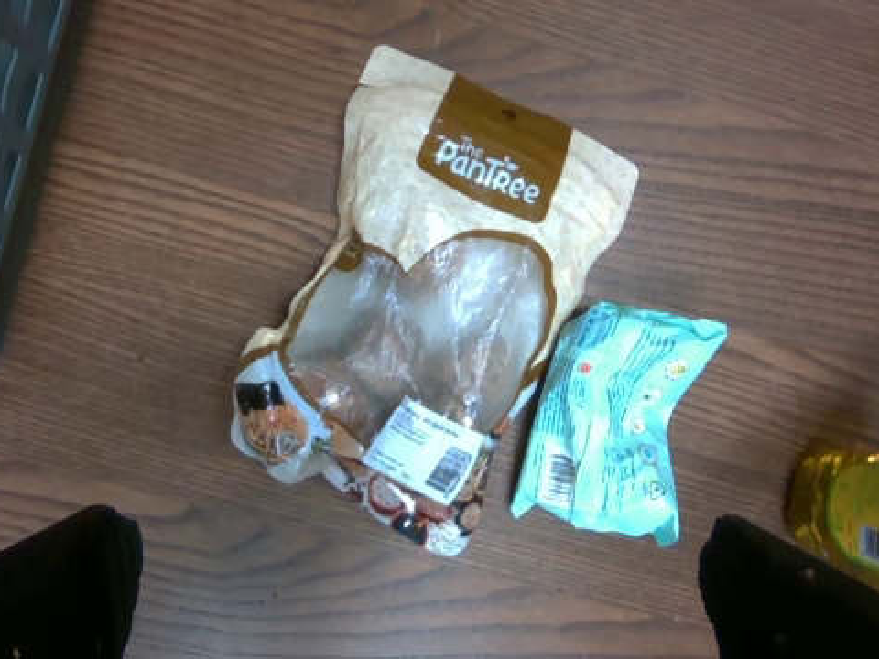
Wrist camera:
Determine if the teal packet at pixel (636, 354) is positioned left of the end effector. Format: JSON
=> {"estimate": false}
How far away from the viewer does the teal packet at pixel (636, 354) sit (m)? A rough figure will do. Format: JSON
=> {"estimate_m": 0.29}
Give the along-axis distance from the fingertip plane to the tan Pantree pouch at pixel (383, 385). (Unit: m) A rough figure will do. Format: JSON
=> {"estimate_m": 0.17}
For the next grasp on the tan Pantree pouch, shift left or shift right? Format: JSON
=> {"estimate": "left"}
